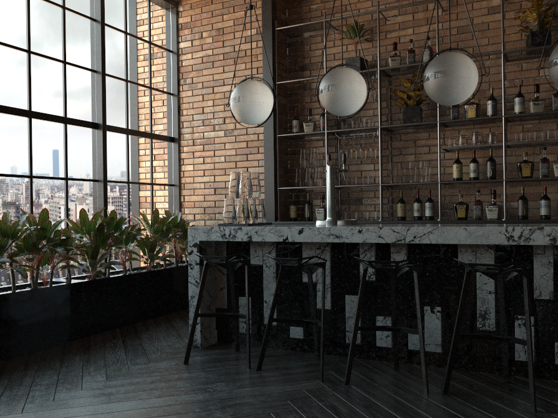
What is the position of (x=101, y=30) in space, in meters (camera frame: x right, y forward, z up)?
(-1.74, 5.38, 1.74)

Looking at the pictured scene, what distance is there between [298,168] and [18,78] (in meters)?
2.85

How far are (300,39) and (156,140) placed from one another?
199cm

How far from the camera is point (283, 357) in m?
3.80

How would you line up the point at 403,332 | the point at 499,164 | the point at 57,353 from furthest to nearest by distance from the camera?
1. the point at 499,164
2. the point at 57,353
3. the point at 403,332

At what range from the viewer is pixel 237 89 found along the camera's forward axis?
414 centimetres

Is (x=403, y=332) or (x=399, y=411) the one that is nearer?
(x=399, y=411)

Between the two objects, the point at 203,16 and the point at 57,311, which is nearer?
the point at 57,311

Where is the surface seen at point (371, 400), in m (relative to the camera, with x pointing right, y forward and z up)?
(0.49, 2.92, -1.01)

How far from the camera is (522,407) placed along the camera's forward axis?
2.80 m

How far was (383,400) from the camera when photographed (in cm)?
291

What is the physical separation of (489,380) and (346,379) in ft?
2.76

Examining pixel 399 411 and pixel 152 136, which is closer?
pixel 399 411

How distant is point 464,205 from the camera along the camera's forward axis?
207 inches

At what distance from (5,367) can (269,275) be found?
6.14 ft

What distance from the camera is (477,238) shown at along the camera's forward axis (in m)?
3.20

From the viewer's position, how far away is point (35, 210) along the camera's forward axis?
15.6 ft

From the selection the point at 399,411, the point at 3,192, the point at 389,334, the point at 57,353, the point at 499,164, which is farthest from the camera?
the point at 499,164

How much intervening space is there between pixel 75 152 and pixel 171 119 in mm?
1563

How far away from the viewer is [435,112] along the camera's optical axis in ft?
18.4

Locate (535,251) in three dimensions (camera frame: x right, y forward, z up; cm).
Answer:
(150, 326, -25)

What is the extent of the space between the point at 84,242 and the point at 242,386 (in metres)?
2.11

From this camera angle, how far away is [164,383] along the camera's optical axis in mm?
3238
